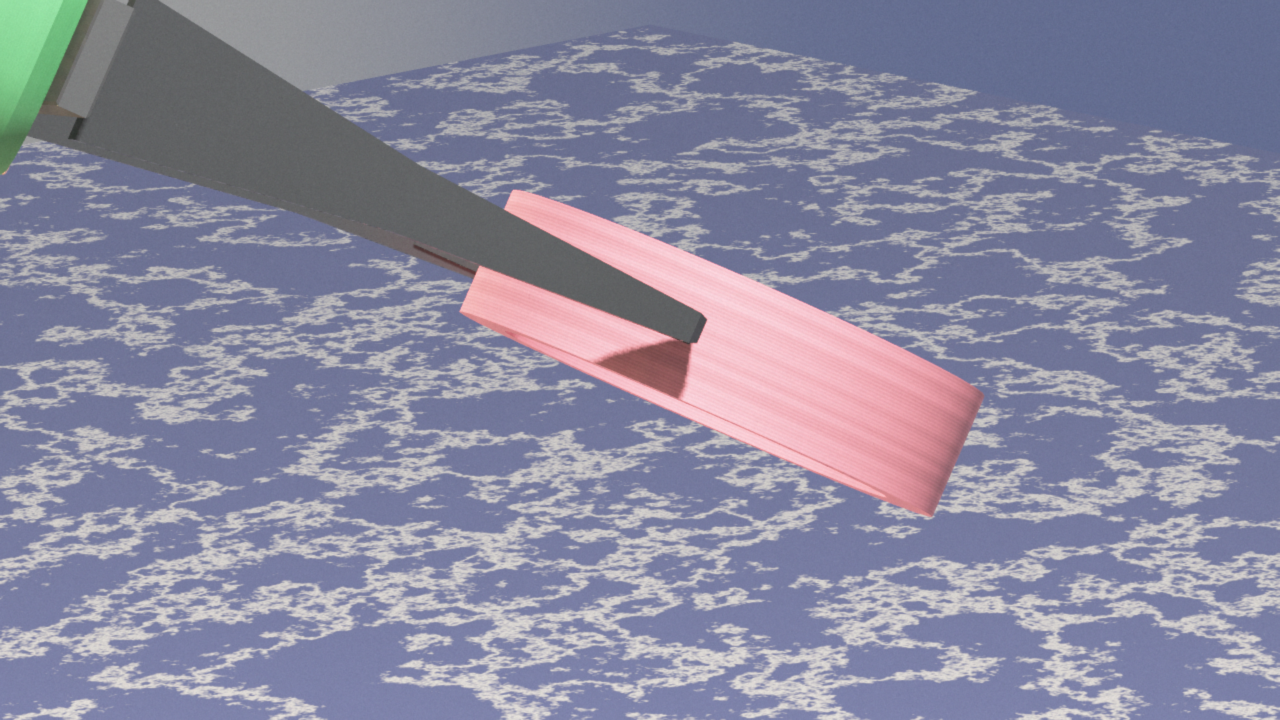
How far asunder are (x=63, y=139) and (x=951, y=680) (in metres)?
3.264

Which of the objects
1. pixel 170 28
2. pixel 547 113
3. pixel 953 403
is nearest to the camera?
pixel 170 28

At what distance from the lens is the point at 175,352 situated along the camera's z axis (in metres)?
5.344

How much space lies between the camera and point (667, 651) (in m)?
4.330

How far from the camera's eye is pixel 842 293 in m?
5.463

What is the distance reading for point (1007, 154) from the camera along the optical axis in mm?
6060

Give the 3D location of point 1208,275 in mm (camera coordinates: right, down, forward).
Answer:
(582, -87, 5471)

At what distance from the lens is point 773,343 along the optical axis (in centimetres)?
92.8

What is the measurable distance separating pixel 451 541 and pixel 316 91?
6.509ft

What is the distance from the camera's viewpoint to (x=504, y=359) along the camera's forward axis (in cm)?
526.2

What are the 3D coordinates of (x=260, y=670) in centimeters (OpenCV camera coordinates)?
(-30.7, 25.2, 432.7)

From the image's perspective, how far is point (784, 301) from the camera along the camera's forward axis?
928 mm

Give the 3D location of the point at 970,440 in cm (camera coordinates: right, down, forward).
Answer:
(30.3, 7.4, 490.4)

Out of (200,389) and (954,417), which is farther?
(200,389)

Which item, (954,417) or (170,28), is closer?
(170,28)

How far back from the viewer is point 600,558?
4590 millimetres

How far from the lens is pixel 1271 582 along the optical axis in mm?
4441

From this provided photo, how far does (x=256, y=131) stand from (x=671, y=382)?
87 mm

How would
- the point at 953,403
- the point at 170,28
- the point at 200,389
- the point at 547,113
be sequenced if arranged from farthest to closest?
the point at 547,113
the point at 200,389
the point at 953,403
the point at 170,28

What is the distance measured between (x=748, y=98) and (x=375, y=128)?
453 millimetres

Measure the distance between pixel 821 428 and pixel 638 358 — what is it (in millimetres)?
34

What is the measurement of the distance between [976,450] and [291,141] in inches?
157.10
